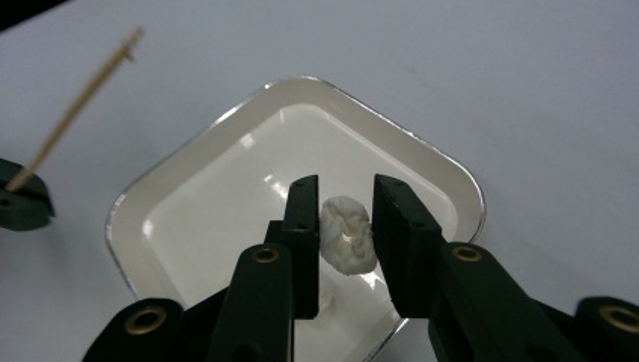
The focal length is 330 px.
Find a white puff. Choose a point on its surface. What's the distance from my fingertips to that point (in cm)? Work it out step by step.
Where the fingertips would meet: at (344, 199), depth ~ 11.2 cm
White puff: at (347, 249), depth ~ 8.8 cm
Forward = object depth - fingertip depth = 8.8 - 11.2 = -2.4 cm
Right of the fingertips ~ -0.1 cm
Down from the fingertips ~ 1.2 cm
Distance = sqrt(forward**2 + right**2 + down**2) = sqrt((-2.4)**2 + (-0.1)**2 + 1.2**2) = 2.7 cm
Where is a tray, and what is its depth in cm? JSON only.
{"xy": [192, 214], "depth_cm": 18.6}
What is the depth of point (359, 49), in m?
0.244
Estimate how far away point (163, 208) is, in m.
0.192
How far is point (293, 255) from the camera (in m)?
0.075
